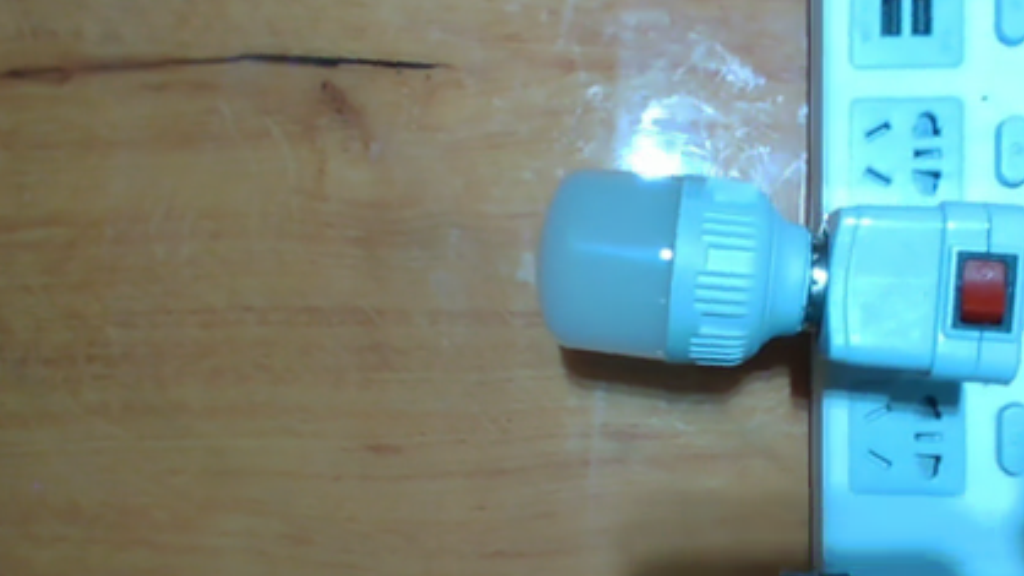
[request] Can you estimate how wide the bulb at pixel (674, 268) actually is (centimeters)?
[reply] Approx. 4.5 cm.
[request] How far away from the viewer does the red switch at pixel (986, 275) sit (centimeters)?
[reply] Approx. 25.9 cm.
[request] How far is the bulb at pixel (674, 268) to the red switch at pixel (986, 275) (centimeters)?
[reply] Approx. 7.3 cm.
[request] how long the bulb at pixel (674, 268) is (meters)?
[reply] Approx. 0.068 m.
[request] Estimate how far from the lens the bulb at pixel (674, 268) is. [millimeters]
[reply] Approx. 270 mm.
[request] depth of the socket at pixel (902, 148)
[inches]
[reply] Approx. 12.8 in.
